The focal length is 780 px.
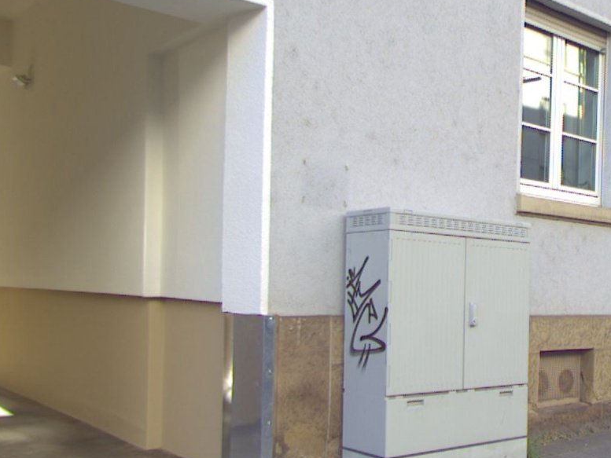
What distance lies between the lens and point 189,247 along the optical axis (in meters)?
6.17

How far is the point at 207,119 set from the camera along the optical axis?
596 cm

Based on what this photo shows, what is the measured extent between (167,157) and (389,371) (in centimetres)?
263

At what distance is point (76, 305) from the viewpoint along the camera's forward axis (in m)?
8.11

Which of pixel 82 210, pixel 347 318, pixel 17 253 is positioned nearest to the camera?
pixel 347 318

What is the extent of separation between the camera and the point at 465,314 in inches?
214

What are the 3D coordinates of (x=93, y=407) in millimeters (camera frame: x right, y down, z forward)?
(-1925, 1607, 7628)

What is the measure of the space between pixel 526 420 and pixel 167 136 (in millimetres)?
3743

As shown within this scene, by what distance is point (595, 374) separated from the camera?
7.07 m

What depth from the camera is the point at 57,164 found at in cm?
848

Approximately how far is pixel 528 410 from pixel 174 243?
3018mm

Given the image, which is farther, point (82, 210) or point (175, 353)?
point (82, 210)

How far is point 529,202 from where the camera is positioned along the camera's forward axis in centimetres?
654

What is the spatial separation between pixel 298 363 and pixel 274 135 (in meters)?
1.46

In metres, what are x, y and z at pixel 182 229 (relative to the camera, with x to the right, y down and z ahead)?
(-0.91, 0.02, 6.29)

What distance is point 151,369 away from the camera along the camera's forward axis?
6.60 meters

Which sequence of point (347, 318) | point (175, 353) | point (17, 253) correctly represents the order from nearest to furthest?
point (347, 318) < point (175, 353) < point (17, 253)

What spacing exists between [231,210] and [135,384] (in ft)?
6.92

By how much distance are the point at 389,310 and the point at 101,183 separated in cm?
340

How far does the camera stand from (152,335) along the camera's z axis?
261 inches

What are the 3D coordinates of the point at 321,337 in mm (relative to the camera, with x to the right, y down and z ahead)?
(113, 720, 5401)

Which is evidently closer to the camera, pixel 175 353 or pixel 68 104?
pixel 175 353
